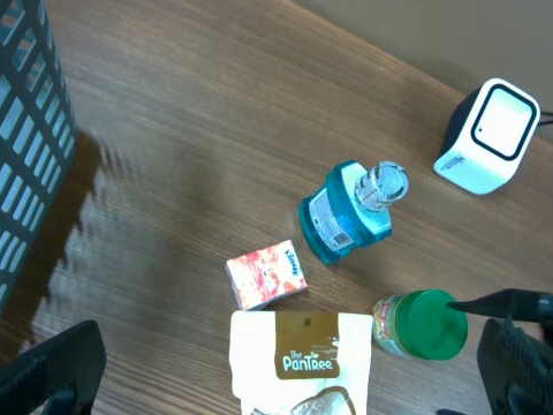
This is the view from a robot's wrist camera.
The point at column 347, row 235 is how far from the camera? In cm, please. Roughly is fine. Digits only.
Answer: 33
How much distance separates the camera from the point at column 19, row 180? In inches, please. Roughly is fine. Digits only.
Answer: 11
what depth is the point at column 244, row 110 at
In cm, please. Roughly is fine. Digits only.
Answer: 47
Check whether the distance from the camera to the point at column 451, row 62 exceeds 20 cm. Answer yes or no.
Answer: yes
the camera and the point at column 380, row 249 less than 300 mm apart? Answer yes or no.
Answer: no
